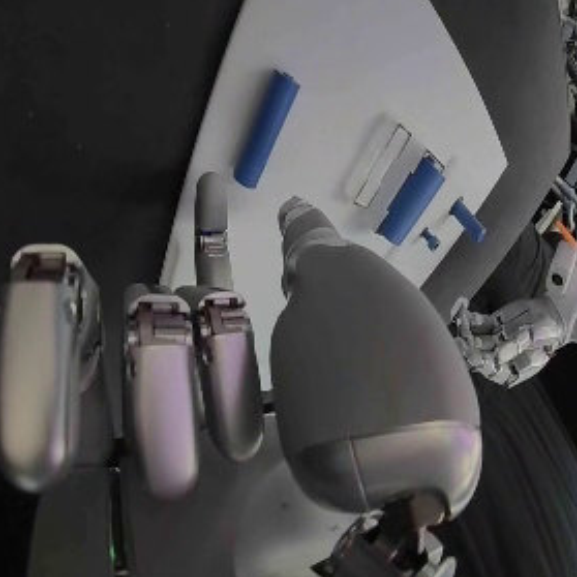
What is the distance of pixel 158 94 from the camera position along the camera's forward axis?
0.353ft

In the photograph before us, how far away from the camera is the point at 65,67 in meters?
0.078

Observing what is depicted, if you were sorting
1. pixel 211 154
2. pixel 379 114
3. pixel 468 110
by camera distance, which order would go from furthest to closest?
pixel 468 110 → pixel 379 114 → pixel 211 154

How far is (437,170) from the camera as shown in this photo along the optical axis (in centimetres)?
18.5

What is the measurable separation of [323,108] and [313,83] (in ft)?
0.052

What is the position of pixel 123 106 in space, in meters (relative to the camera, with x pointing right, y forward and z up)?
(-0.076, 0.103, 0.067)

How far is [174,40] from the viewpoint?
0.096 m

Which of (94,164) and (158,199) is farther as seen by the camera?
(158,199)

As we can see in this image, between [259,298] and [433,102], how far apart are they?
190 mm

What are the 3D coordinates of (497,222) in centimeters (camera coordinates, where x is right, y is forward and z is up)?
(39.7, 44.1, 9.0)

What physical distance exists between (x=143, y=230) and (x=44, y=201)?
6.0 cm

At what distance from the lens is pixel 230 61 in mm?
110

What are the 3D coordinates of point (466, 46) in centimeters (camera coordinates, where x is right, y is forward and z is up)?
(14.5, 16.2, 14.8)

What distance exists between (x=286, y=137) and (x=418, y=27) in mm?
108

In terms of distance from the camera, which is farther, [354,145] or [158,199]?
[354,145]

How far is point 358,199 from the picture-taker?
0.195 m

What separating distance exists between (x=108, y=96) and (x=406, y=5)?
0.558 feet

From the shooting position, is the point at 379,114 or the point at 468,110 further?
the point at 468,110

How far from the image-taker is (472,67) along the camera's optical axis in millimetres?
178

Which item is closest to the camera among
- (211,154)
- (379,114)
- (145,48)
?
(145,48)

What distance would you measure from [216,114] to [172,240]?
6.9cm

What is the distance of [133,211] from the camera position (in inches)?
5.49

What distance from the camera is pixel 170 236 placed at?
6.33 inches
